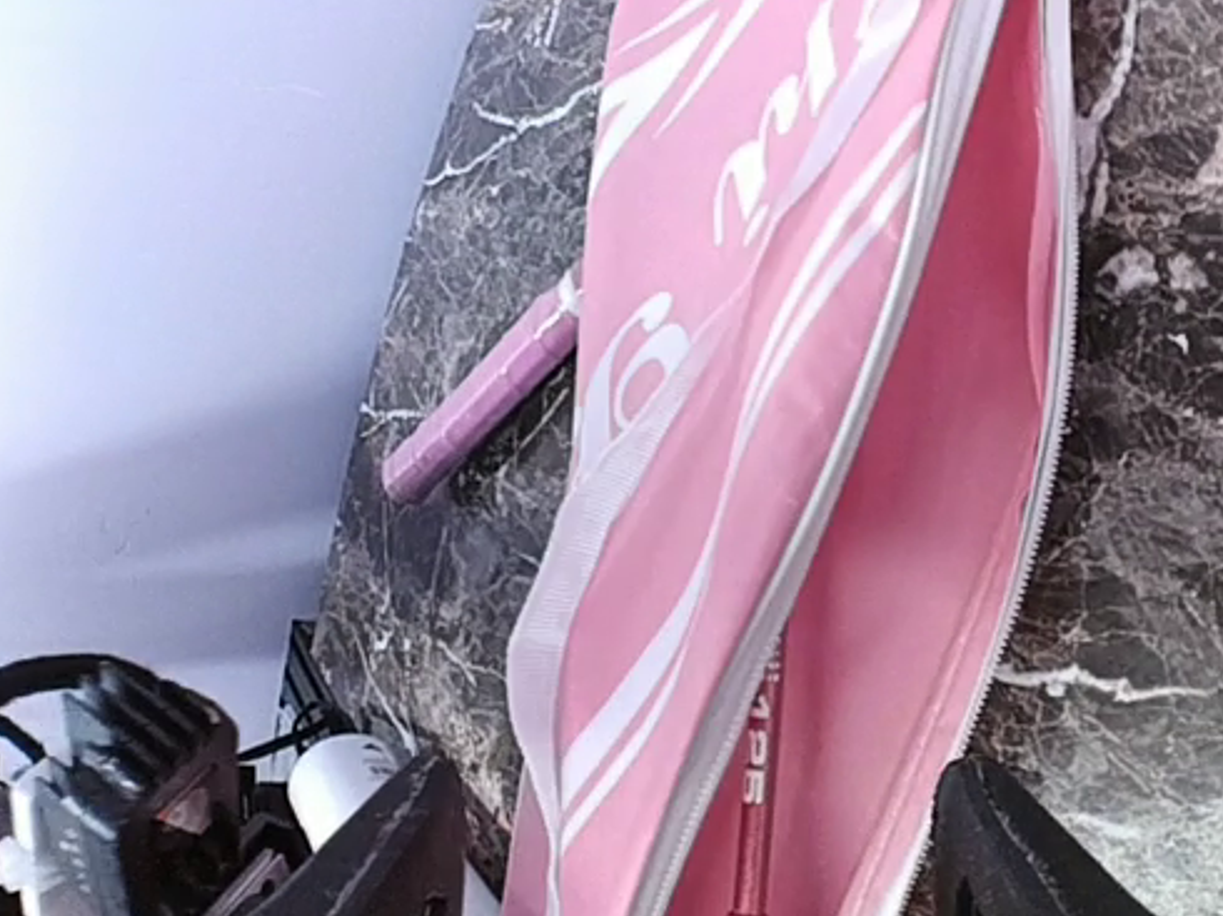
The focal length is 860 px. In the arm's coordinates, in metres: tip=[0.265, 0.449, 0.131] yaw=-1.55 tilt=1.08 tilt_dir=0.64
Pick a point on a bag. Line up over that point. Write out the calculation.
Bag: at (914, 190)
Going straight down, the gripper lands at: (1089, 717)
Gap right in the image ≈ 0.009 m (measured in the arm's xy plane; from this camera angle, the point appears left of the landing spot)
Gap up in the image ≈ 0.098 m
Image right, in the arm's axes = (cos(yaw), sin(yaw)) = (cos(-1.55), sin(-1.55)) = (0.021, -1.000)
Image up, in the arm's axes = (-sin(yaw), cos(yaw)) = (1.000, 0.021)
Move = gap right × image right + gap up × image up = 0.009 × (0.021, -1.000) + 0.098 × (1.000, 0.021) = (0.098, -0.007) m
Target = tip + move = (0.265, 0.449) + (0.098, -0.007) = (0.363, 0.442) m
Length of the move = √(0.098² + (-0.007)²) = 0.098 m
Lined up already (within 0.02 m)? 0.098 ≥ 0.02, so no
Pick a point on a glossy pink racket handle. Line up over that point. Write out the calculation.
Glossy pink racket handle: at (537, 340)
Going straight down, the gripper lands at: (1089, 717)
Gap right in the image ≈ -0.208 m
Gap up in the image ≈ 0.149 m
Image right, in the arm's axes = (cos(yaw), sin(yaw)) = (cos(-1.55), sin(-1.55)) = (0.021, -1.000)
Image up, in the arm's axes = (-sin(yaw), cos(yaw)) = (1.000, 0.021)
Move = gap right × image right + gap up × image up = -0.208 × (0.021, -1.000) + 0.149 × (1.000, 0.021) = (0.145, 0.211) m
Target = tip + move = (0.265, 0.449) + (0.145, 0.211) = (0.410, 0.660) m
Length of the move = √(0.145² + 0.211²) = 0.256 m
Lined up already (within 0.02 m)? 0.256 ≥ 0.02, so no
